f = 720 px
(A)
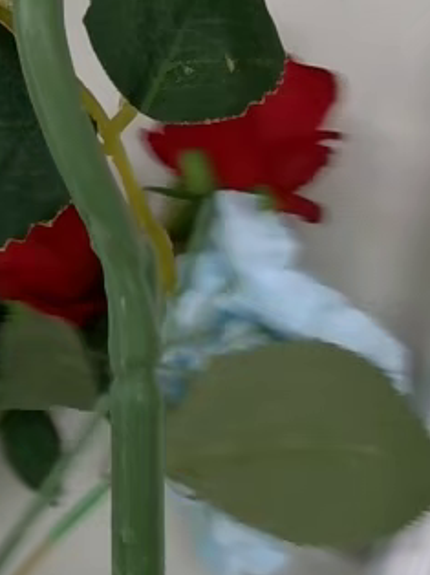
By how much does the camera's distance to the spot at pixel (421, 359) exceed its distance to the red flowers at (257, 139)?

~5.8 cm.

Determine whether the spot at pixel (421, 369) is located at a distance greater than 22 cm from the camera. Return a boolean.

True

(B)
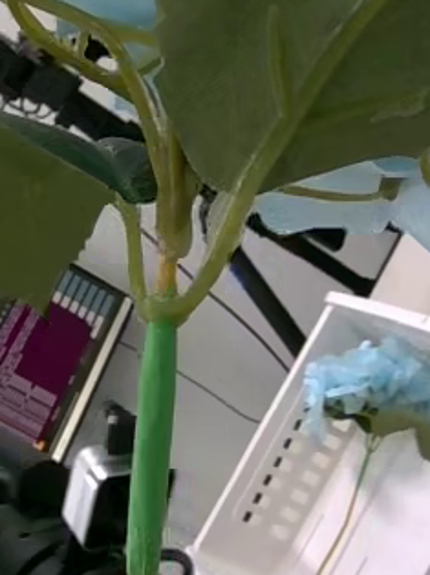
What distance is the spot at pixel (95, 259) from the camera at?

~231.2 cm.

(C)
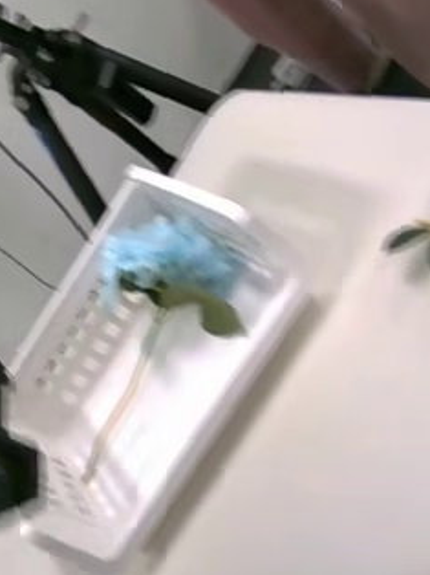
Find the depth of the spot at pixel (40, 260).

~244.3 cm.

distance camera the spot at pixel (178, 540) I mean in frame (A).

~36.5 cm.

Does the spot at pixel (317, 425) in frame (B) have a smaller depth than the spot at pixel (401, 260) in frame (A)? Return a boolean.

False

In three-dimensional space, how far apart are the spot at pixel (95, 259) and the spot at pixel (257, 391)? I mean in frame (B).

~68.2 cm.

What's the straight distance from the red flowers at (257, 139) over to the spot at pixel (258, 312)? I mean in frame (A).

~6.5 cm.

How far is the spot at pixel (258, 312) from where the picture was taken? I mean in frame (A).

~27.6 cm.

